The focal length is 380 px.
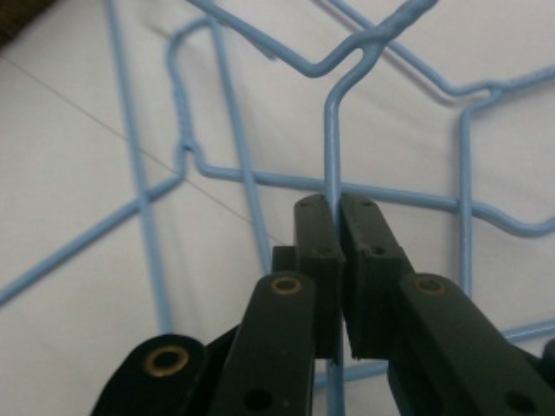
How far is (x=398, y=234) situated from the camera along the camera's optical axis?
0.511ft

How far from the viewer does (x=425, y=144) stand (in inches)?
6.62

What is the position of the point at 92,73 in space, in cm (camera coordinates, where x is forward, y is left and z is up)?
(21.8, 10.4, 7.6)

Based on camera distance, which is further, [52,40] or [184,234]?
[52,40]

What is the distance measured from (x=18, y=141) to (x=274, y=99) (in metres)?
0.14

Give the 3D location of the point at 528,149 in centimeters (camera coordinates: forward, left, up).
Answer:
(15.9, -11.0, 2.6)

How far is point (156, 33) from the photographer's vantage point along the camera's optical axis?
22.2 centimetres

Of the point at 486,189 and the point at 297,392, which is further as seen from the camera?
the point at 486,189

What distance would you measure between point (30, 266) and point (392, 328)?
0.17m

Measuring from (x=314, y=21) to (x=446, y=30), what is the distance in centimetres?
7.0

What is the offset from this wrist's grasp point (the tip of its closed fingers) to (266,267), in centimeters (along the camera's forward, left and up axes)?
(4.7, 1.9, -1.9)

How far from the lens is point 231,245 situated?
16.7 centimetres

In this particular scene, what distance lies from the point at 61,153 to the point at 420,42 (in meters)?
0.20

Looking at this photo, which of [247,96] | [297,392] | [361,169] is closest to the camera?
[297,392]

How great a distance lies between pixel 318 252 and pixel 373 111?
0.12m

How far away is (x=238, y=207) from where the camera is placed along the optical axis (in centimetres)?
17.3

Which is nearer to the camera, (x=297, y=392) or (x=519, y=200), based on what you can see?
(x=297, y=392)

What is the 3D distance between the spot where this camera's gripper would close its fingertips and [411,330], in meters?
0.05

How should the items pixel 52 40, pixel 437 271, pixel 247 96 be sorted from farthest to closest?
pixel 52 40 > pixel 247 96 > pixel 437 271

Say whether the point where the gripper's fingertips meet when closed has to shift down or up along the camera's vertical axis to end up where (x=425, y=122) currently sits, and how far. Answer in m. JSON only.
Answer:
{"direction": "up", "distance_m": 0.046}

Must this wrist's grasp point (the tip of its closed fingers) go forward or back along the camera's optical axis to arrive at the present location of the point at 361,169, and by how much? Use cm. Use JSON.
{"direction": "forward", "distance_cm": 5.7}

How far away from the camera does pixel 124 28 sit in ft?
0.75

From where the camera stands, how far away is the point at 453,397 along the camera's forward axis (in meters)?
0.05

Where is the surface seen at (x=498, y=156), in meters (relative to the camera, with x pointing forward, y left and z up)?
(0.160, -0.097, 0.023)

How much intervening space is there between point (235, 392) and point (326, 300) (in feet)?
0.11

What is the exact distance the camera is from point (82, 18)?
23.7 centimetres

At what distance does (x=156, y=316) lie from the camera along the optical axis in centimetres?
16.1
